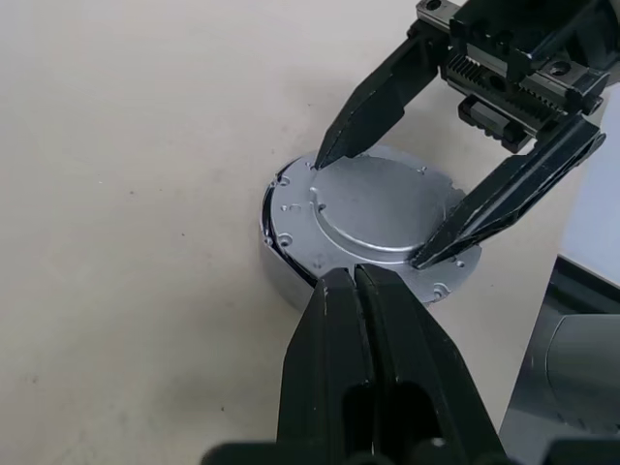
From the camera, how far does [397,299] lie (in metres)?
0.075

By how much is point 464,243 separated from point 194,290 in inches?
4.16

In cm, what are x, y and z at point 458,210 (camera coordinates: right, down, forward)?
(5.0, -0.8, 12.9)

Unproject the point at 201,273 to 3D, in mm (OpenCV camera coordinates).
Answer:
(-46, 16, 162)

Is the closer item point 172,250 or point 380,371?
point 380,371

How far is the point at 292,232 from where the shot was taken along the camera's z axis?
0.142 m

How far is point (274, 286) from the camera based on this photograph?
0.161 m

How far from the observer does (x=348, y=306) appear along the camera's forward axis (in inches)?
2.95

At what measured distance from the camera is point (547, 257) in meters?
0.200

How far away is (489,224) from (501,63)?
57 millimetres

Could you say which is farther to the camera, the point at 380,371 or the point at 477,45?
the point at 477,45

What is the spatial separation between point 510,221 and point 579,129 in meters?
0.038

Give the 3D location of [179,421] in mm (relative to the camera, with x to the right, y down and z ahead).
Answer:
(-44, 63, 127)

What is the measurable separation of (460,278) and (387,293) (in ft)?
0.236

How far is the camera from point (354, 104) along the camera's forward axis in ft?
0.515

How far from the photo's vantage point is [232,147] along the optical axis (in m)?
0.206

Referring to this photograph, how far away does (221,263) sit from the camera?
0.166 meters

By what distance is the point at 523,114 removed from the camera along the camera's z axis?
141 millimetres

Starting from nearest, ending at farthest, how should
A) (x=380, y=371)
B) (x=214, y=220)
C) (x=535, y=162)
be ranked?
1. (x=380, y=371)
2. (x=535, y=162)
3. (x=214, y=220)

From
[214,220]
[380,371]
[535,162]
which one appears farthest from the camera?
[214,220]

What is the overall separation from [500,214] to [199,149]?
15.0 cm

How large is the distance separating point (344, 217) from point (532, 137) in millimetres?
79

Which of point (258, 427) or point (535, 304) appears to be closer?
point (258, 427)
